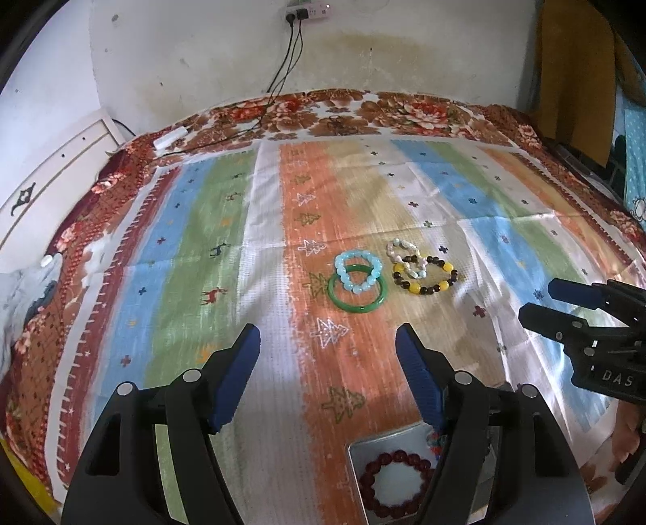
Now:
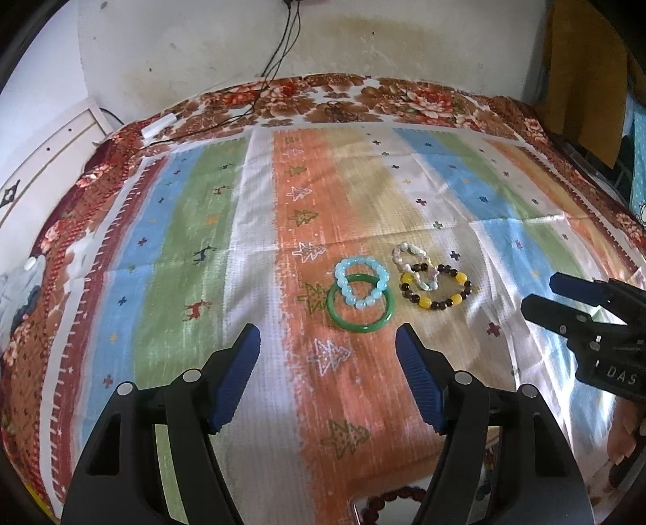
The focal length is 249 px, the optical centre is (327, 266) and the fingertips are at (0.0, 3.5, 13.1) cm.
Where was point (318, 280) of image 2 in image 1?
[320, 270]
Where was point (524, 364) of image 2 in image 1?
[511, 343]
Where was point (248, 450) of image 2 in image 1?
[255, 414]
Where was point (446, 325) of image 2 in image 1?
[434, 307]
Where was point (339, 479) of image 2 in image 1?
[337, 443]
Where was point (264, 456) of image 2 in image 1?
[269, 420]
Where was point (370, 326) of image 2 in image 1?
[366, 307]
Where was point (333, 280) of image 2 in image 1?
[333, 270]
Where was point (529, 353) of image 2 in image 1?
[516, 333]
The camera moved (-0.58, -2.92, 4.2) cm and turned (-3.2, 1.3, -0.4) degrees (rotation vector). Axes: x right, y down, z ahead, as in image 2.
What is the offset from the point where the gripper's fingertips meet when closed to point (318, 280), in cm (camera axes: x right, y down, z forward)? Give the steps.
Same point in image 1: (320, 270)
Lens distortion: small
Corrected for the turn = (320, 270) rotated by (3.2, -1.3, 0.4) degrees = (314, 256)
Disparity in y = 256 - 280 = -24 px
Pixels from centre = 256 - 266 = -10 px
Depth = (focal length * move down - pixels from centre * move ahead) / disparity = (249 * (-2.92) - (-10) * 4.2) / (-24) = (-727.08 - (-42)) / (-24) = -685.08 / (-24) = 28.5 cm
Right of the camera = (x - centre x) * depth / focal length = (318 - 327) * 28.5 / 249 = -1.0 cm
Down from the camera = (y - centre y) * depth / focal length = (280 - 266) * 28.5 / 249 = 1.6 cm
From the fingertips = (right, down, depth) - fingertips = (-1.0, 1.6, 28.5) - (0.0, 3.5, 13.1) = (-1.0, -1.9, 15.4) cm
Is that point where the fingertips would close? no
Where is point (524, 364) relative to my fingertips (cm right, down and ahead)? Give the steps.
Same point in image 1: (511, 343)
Lens distortion: too large to triangulate
Estimated depth ≈ 19.8 cm
Right of the camera ≈ 22.3 cm
Down from the camera ≈ 11.1 cm
From the fingertips = (right, down, depth) - fingertips = (22.3, 11.1, 19.8) - (0.0, 3.5, 13.1) = (22.3, 7.6, 6.7) cm
Is that point where the fingertips would close? no
